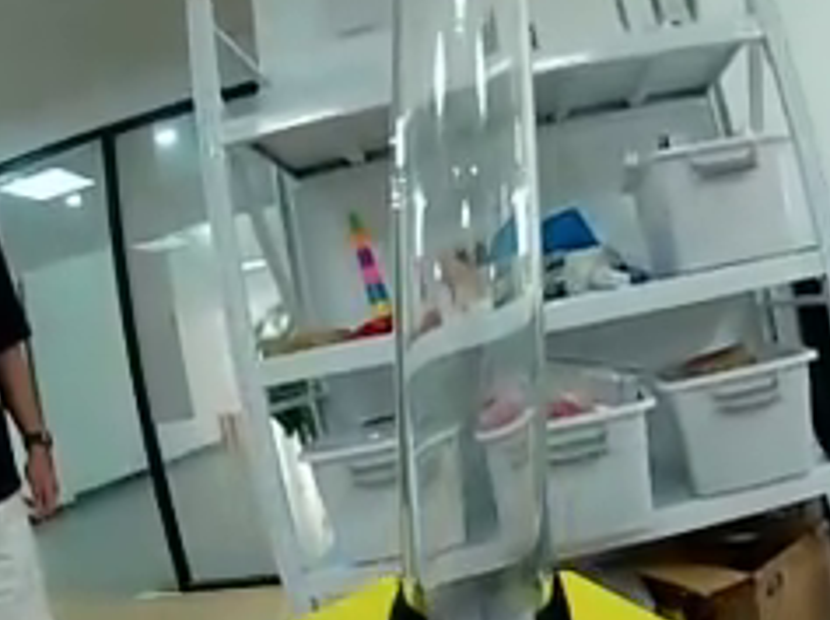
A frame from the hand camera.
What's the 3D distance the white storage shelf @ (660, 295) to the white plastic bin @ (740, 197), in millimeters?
243
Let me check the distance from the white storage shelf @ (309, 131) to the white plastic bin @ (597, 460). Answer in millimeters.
874
